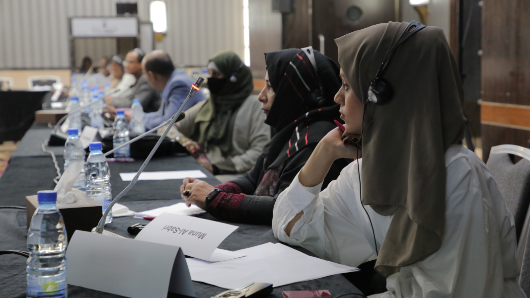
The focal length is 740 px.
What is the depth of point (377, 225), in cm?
157.7
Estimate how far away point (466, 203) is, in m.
1.40
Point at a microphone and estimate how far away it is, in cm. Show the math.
Pixel: (149, 157)
Edges: (98, 232), (201, 78)
Size in the image = √((201 - 98)² + (232 - 78)²) = 185 px
Real size ≈ 38.2 cm
Distance from the camera = focal length · real size / size in the image = 740 · 38.2 / 185 = 152.8 cm
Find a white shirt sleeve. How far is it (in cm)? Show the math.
Pixel: (326, 220)
Edges: (279, 194), (378, 245)
Size in the image = √((378 - 279)² + (245 - 194)²) = 111 px
Real size ≈ 24.9 cm
Distance from the camera = focal length · real size / size in the image = 740 · 24.9 / 111 = 166.0 cm
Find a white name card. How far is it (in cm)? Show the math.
Pixel: (189, 235)
Edges: (145, 227), (244, 254)
Size in the image = √((244 - 145)² + (254 - 227)²) = 103 px
Real size ≈ 21.4 cm
Distance from the camera = focal length · real size / size in the image = 740 · 21.4 / 103 = 153.7 cm
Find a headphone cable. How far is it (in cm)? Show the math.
Pixel: (360, 181)
Edges: (366, 101), (376, 254)
Size in the image = √((376 - 366)² + (254 - 101)²) = 153 px
Real size ≈ 33.2 cm
Distance from the camera = focal length · real size / size in the image = 740 · 33.2 / 153 = 160.6 cm
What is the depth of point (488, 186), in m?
1.45
